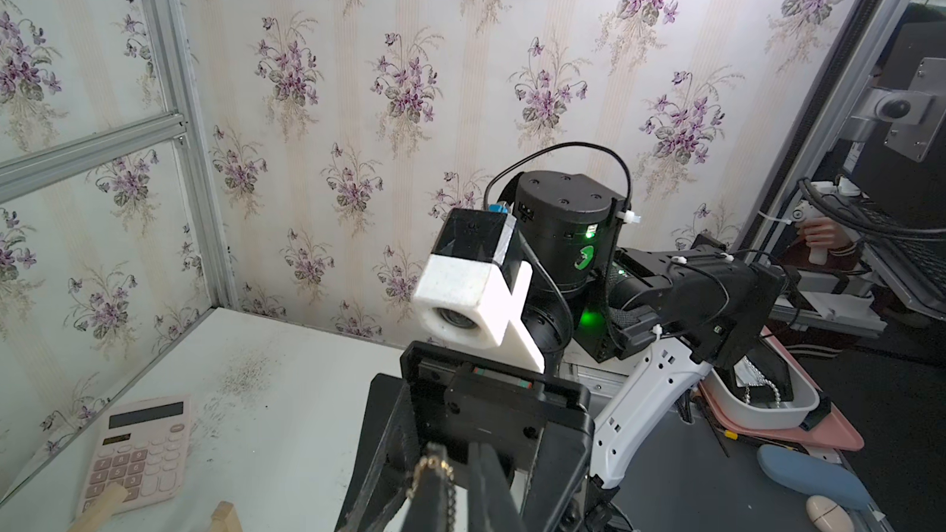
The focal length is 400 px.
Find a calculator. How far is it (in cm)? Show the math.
Pixel: (144, 430)
Endpoints: (128, 403), (136, 508)
Apparent span = √((136 − 128)² + (508 − 403)²) = 105 px
Physical span ≈ 15.2 cm
Distance = focal length × physical span ÷ apparent span = 400 × 15.2 ÷ 105 = 57.9 cm
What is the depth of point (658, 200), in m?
0.69
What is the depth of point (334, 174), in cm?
77.1
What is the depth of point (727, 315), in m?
0.41
